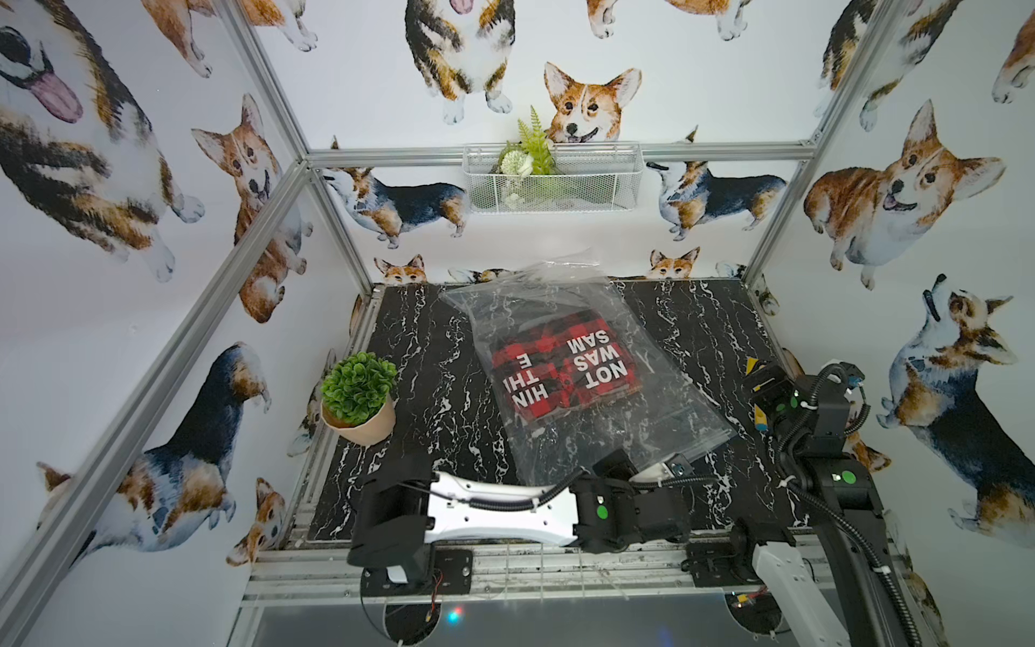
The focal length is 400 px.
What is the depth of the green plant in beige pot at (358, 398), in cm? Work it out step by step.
Actual size ≈ 14.6 cm
Opposite edges: (321, 397), (394, 399)
Size in the image = √((394 - 321)² + (399 - 397)²) = 73 px
Distance = focal length × actual size / size in the image = 400 × 14.6 / 73 = 80.0 cm
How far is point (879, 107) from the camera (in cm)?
80.5
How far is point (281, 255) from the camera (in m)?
0.86
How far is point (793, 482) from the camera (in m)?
0.52
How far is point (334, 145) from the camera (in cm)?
93.2
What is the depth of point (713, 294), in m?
1.21
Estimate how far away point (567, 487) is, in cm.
49.9
